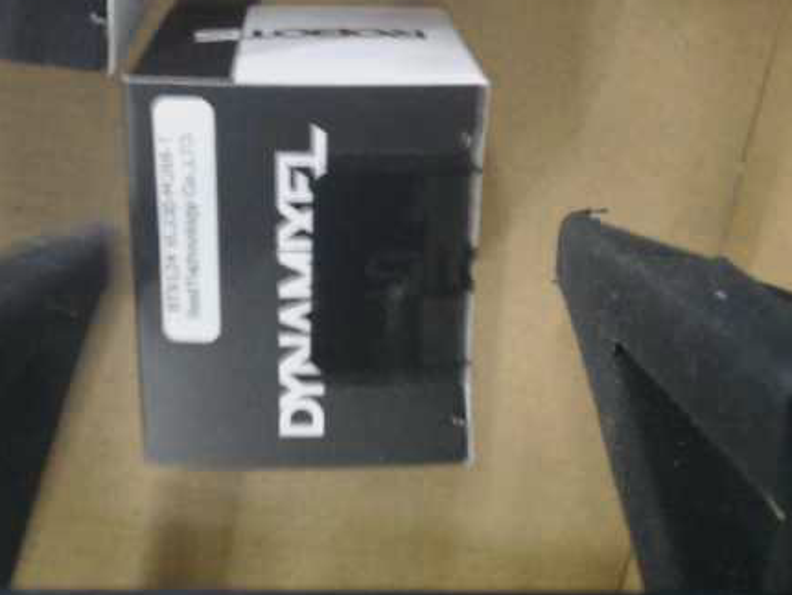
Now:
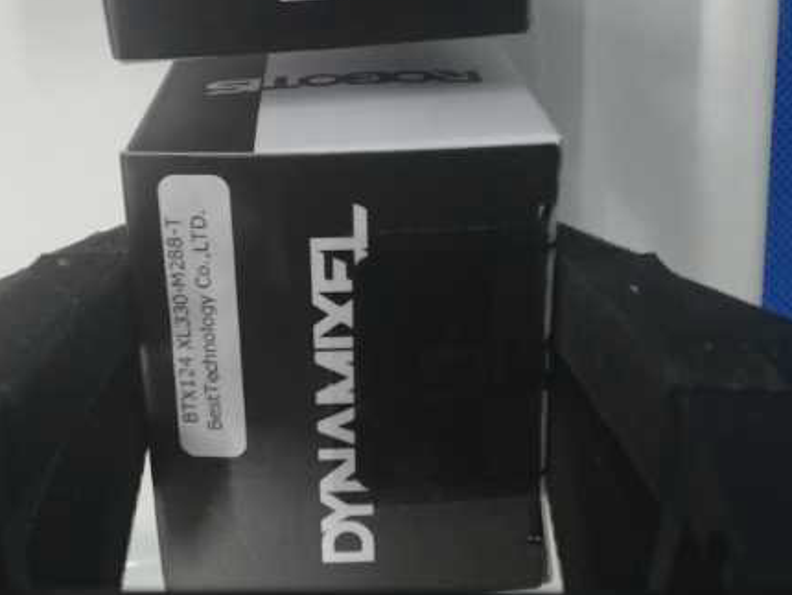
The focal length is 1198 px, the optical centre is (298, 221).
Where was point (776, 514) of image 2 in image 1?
on the gripper
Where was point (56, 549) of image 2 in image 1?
on the gripper
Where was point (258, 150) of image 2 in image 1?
moved
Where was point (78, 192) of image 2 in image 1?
out of view
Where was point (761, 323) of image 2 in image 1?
on the gripper
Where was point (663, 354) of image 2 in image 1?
on the gripper
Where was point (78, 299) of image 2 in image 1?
on the gripper
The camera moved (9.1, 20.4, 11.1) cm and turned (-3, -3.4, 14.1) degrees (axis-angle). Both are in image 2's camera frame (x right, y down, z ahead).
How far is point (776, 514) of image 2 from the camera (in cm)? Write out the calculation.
In image 1: it moves with the camera, so can't triangulate
Estimated depth ≈ 7.8 cm
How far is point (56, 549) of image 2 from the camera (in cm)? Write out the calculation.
In image 1: it moves with the camera, so can't triangulate
Estimated depth ≈ 11.4 cm
